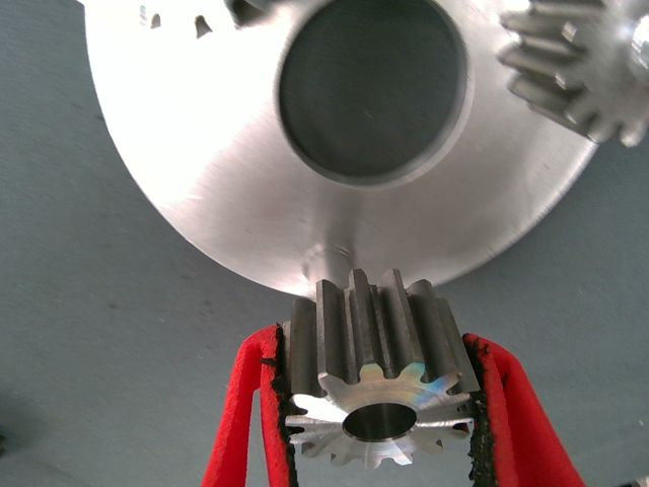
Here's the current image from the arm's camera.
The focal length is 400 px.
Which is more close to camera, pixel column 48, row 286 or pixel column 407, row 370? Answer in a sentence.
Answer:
Comparing pixel column 48, row 286 and pixel column 407, row 370, the smaller distance from the camera belongs to pixel column 407, row 370.
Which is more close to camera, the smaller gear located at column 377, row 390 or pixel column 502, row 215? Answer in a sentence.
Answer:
Comparing the smaller gear located at column 377, row 390 and pixel column 502, row 215, the smaller distance from the camera belongs to the smaller gear located at column 377, row 390.
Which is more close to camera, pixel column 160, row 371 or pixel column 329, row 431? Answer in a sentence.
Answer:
Comparing pixel column 160, row 371 and pixel column 329, row 431, the smaller distance from the camera belongs to pixel column 329, row 431.
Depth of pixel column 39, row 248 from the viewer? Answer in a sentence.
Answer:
The distance from the camera to pixel column 39, row 248 is 12.8 cm.
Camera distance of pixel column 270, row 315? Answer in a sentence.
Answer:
Pixel column 270, row 315 has a depth from the camera of 15.5 cm.
